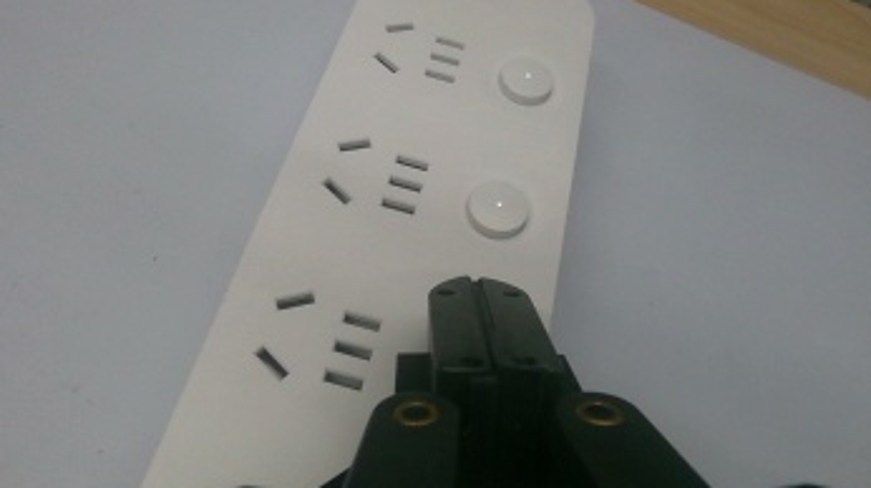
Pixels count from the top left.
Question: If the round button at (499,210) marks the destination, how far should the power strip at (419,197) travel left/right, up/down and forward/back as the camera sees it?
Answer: right 0.7 in; down 0.1 in; forward 0.0 in

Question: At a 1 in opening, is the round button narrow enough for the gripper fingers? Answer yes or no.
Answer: yes

